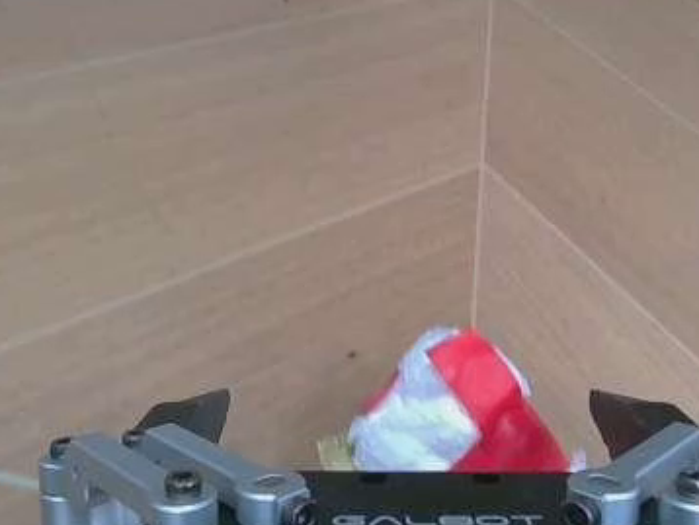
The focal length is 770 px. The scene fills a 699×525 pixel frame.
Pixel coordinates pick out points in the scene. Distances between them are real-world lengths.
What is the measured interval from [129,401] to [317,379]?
0.058m

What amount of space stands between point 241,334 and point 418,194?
104mm

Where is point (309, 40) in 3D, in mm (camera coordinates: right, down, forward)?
(-20, -114, 388)

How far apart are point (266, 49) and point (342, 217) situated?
0.122 metres

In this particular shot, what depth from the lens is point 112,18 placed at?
37.6cm

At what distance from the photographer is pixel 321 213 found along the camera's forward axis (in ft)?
0.990

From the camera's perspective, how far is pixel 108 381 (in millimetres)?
237

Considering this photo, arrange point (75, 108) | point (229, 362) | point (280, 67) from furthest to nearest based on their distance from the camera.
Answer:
point (280, 67) > point (75, 108) > point (229, 362)

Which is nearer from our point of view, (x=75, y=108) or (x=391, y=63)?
(x=75, y=108)

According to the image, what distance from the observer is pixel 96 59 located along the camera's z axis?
35.1 centimetres

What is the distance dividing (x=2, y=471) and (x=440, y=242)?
6.70 inches

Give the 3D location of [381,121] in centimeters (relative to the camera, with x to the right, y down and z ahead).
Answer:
(1.5, -6.5, 34.9)

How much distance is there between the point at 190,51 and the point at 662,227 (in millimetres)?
233

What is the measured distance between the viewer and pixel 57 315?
0.251m

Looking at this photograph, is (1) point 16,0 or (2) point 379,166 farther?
(1) point 16,0

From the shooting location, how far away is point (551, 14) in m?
0.445

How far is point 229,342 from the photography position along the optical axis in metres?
0.253

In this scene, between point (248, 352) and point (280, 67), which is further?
point (280, 67)

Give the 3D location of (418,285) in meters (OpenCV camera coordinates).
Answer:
(0.026, 0.009, 0.283)

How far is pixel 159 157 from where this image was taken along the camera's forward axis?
0.311m

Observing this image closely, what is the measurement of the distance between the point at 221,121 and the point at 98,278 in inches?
3.94

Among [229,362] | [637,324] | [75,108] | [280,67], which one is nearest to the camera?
[229,362]

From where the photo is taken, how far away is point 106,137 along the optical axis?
31.5 centimetres
